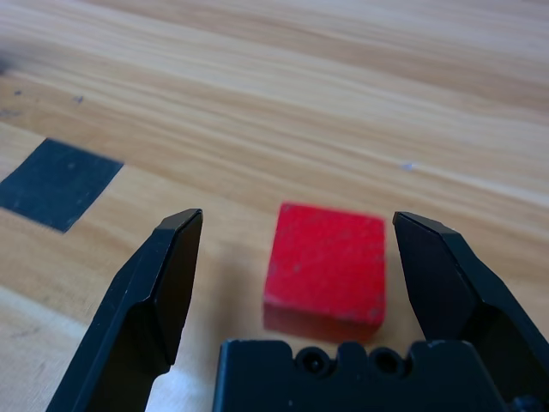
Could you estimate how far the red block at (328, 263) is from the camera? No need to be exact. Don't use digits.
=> One hundred eighteen millimetres.
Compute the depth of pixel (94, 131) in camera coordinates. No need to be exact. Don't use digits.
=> Two hundred twelve millimetres.
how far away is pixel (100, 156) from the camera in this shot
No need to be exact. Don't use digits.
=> One hundred ninety-eight millimetres.
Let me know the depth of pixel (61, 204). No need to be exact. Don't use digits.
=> One hundred seventy-eight millimetres.
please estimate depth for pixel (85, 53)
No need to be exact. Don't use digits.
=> Two hundred sixty-six millimetres.
